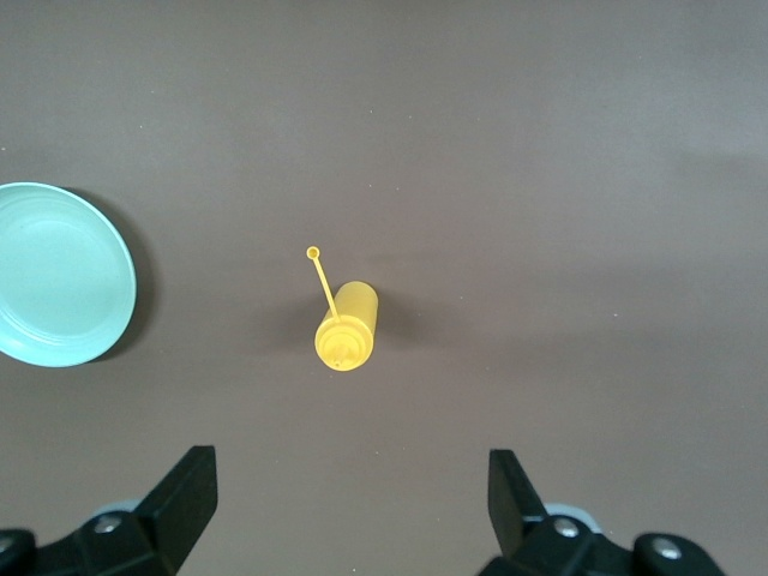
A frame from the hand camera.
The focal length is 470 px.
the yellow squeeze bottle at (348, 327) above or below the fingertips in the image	above
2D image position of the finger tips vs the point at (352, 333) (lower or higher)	lower
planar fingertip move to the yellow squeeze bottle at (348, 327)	left 0.7in, up 0.3in
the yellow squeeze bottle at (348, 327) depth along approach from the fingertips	8.0in
